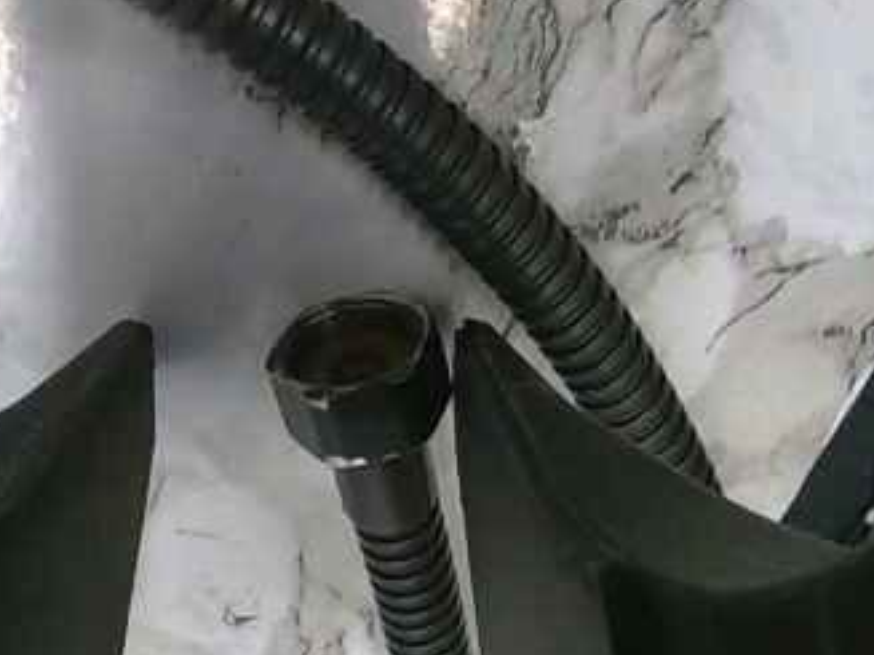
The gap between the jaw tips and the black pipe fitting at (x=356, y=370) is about 0.3 inches.
